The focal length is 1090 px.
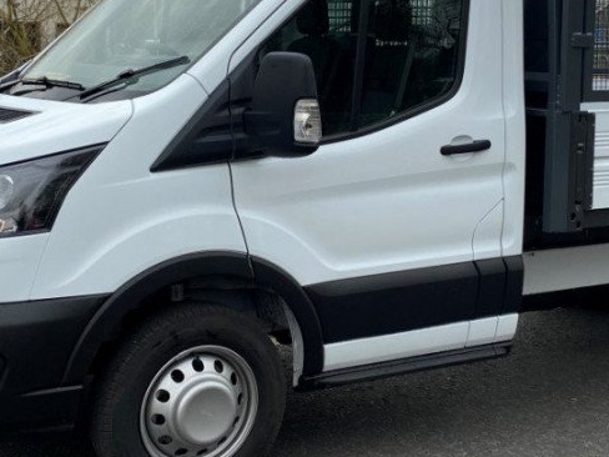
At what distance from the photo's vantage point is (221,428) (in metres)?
4.08

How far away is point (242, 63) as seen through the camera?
3.88 m

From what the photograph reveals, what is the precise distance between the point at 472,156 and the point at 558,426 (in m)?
1.43

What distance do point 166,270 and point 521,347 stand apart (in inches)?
122

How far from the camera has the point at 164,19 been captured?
4323 millimetres

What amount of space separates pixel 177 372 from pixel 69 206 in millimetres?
751

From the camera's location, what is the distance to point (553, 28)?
450cm

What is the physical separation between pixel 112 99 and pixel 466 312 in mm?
1699

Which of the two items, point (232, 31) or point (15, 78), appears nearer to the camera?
point (232, 31)

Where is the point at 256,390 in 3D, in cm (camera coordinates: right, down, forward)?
(-18, 60, 412)

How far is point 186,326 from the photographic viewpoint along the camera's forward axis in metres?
3.92

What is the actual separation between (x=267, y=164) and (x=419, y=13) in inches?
37.5

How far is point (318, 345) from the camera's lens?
422cm

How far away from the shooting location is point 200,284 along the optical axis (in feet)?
13.1

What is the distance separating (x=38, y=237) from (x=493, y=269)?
1.90 meters

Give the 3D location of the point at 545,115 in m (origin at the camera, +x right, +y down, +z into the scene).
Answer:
(1.02, -0.48, 4.55)

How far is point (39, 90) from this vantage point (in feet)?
14.0

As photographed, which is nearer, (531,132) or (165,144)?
(165,144)

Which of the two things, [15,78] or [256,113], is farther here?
[15,78]

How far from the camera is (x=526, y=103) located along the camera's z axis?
15.4 feet

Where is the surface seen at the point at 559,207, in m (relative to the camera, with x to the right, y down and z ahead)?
(1.07, -0.09, 4.54)
